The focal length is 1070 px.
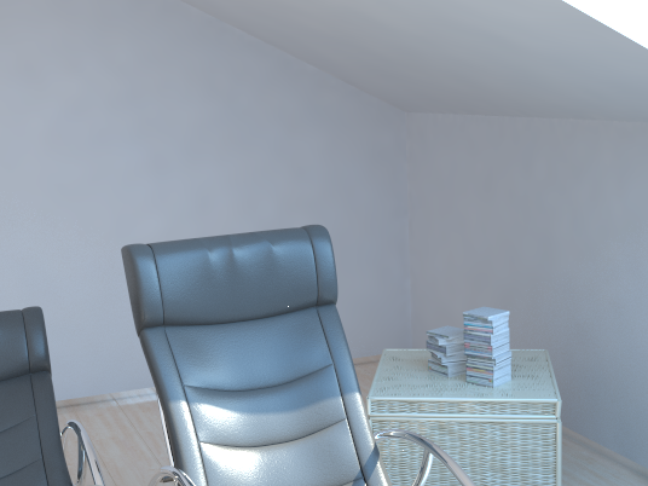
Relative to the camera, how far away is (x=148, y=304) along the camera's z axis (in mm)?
3555

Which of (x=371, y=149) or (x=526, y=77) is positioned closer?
(x=526, y=77)

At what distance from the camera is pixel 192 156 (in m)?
6.04

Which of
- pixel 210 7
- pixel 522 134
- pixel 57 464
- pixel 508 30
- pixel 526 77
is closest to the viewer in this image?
pixel 57 464

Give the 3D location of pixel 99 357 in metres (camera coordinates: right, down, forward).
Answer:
(-1.27, 0.65, 5.99)

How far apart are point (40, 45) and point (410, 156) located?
2256 mm

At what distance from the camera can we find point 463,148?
19.3 feet

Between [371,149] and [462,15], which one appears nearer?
[462,15]

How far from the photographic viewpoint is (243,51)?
239 inches

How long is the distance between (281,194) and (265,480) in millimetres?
3017

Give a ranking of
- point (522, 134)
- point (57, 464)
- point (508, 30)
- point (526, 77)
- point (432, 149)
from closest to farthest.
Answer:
point (57, 464), point (508, 30), point (526, 77), point (522, 134), point (432, 149)

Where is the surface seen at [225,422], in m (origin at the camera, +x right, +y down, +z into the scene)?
(-0.32, 0.59, 3.49)

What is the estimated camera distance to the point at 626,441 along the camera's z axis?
190 inches

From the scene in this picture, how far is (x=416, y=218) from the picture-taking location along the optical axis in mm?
6499

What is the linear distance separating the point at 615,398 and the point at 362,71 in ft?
7.07

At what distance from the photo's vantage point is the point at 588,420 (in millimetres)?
5075

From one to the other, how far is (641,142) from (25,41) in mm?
3124

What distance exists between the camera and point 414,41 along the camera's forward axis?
472 cm

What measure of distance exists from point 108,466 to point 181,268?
5.85 ft

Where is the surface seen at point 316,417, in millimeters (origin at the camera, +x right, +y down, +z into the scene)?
(-27, 585, 3586)

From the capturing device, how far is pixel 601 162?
4800 mm

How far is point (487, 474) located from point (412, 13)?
183 centimetres
